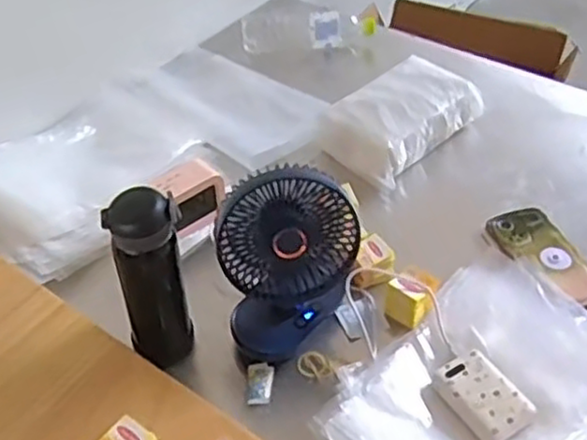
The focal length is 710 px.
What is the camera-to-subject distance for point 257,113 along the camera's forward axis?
3.655 ft

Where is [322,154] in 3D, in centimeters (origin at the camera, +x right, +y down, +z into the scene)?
(4.2, -9.5, 101.9)

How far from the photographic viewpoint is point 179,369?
2.659 ft

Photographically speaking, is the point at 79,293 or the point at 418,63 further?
the point at 418,63

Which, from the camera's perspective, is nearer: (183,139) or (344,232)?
(344,232)

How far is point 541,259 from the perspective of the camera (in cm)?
88.6

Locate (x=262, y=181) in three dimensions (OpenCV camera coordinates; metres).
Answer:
(-0.031, -0.039, 0.718)

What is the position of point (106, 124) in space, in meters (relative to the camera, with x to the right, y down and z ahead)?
(-0.286, -0.146, 1.075)

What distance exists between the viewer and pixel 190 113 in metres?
1.113

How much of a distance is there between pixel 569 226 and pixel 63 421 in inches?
26.18

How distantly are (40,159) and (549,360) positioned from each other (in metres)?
0.696

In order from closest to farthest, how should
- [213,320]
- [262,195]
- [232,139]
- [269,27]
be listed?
[262,195]
[213,320]
[232,139]
[269,27]

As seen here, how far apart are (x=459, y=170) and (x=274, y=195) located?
419mm

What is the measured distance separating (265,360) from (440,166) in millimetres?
433

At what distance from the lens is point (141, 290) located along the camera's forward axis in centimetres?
72.6

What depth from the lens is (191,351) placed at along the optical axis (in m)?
0.810

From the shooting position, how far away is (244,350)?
31.00 inches

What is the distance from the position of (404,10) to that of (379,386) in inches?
41.48

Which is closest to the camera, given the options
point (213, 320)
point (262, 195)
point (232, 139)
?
point (262, 195)

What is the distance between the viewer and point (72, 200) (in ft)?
2.992

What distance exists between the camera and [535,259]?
2.882 ft

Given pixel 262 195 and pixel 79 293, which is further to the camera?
pixel 79 293

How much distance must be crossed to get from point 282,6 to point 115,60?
1.126 feet
